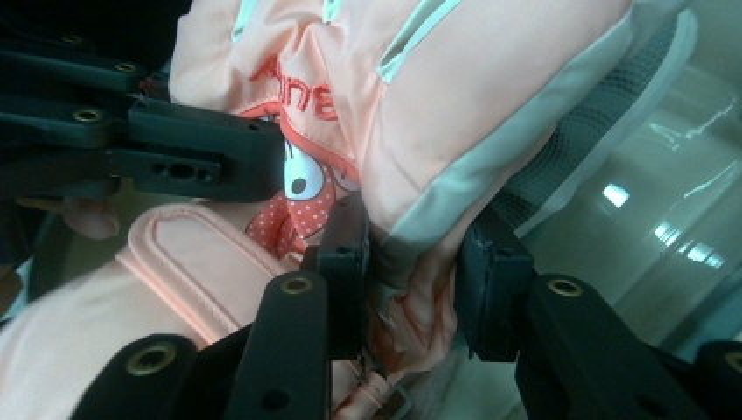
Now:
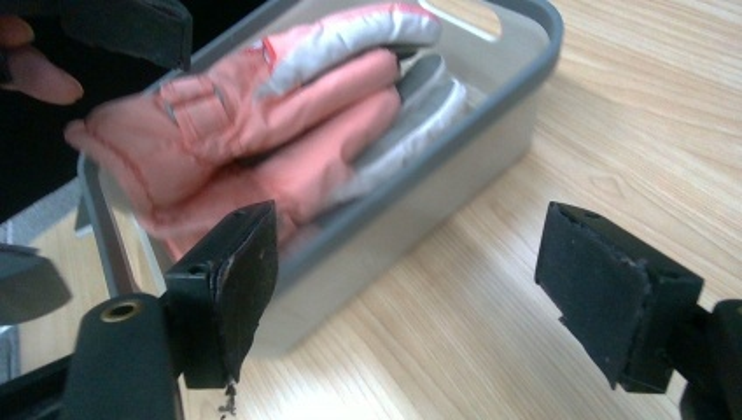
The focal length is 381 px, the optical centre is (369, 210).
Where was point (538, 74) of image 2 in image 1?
out of view
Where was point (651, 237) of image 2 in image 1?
out of view
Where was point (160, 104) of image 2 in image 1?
moved
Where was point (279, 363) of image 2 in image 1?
out of view
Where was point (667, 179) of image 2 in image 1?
out of view
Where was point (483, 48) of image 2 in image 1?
out of view
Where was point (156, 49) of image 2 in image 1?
moved
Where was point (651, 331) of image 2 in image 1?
on the gripper
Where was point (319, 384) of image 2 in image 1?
out of view
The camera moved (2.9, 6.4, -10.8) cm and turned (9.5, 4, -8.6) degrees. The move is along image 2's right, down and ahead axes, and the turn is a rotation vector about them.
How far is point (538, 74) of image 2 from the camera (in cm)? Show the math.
Same point in image 1: out of view, so can't triangulate
Depth by eye ~ 18.1 cm
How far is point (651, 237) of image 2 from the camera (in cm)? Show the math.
Same point in image 1: out of view, so can't triangulate
Depth by eye ~ 21.1 cm
